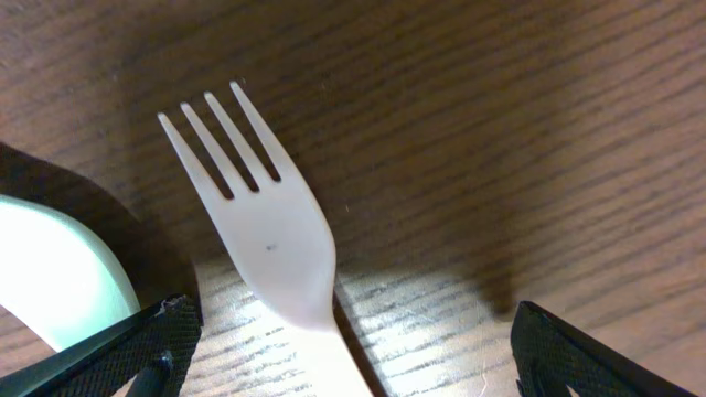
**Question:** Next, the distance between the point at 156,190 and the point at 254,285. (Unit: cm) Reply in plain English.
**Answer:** About 3 centimetres apart.

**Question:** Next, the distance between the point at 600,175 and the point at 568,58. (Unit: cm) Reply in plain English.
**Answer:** About 3 centimetres apart.

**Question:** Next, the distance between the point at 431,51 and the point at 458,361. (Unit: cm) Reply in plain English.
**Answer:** About 8 centimetres apart.

